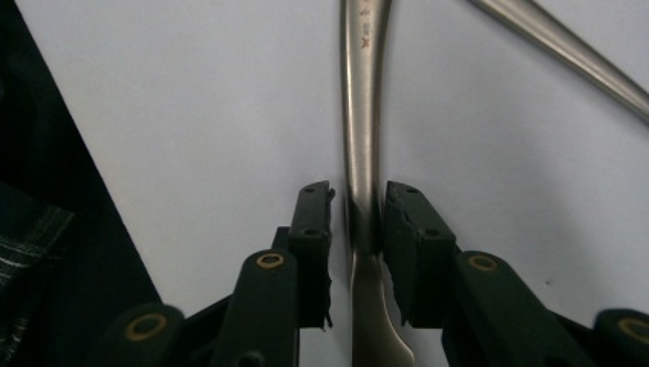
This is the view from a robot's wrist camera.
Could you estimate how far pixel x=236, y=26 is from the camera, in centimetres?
It's about 12 cm away.
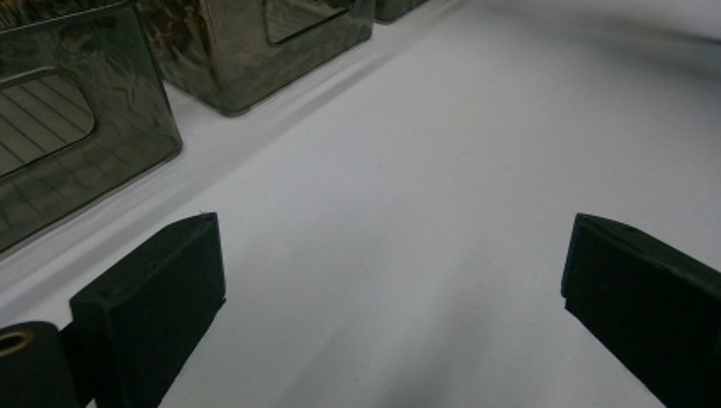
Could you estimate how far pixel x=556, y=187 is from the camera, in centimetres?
It's about 20 cm away.
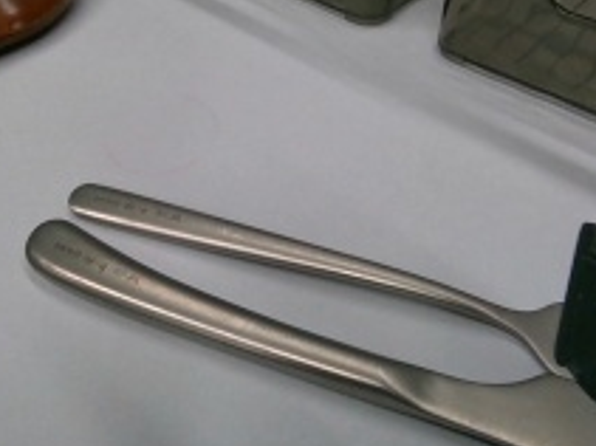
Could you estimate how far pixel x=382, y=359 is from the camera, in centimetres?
It's about 15 cm away.
